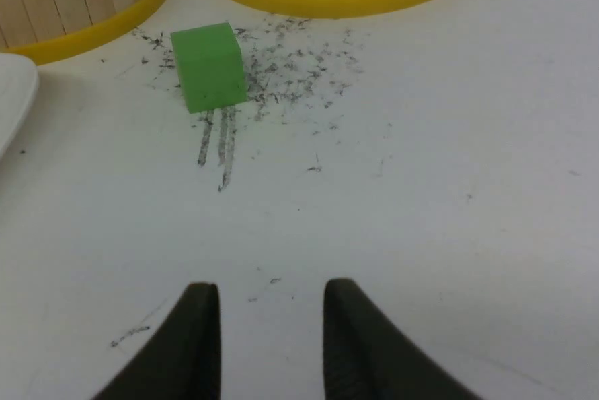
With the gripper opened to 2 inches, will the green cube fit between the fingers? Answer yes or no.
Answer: Yes.
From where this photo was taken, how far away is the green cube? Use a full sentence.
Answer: From the viewpoint of this photo, the green cube is 13.2 inches away.
